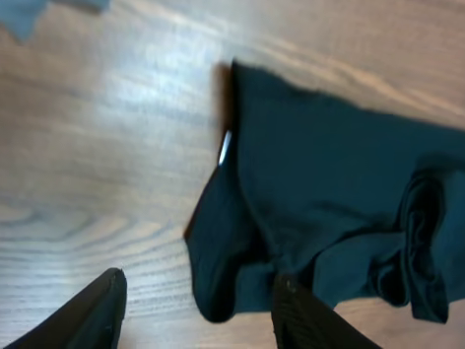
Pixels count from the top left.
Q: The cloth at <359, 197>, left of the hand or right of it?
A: right
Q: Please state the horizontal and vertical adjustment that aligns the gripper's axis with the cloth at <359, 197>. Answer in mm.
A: right 156; down 89
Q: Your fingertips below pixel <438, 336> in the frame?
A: no
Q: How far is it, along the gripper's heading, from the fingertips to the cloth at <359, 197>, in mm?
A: 203
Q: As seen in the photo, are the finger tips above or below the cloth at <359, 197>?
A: below
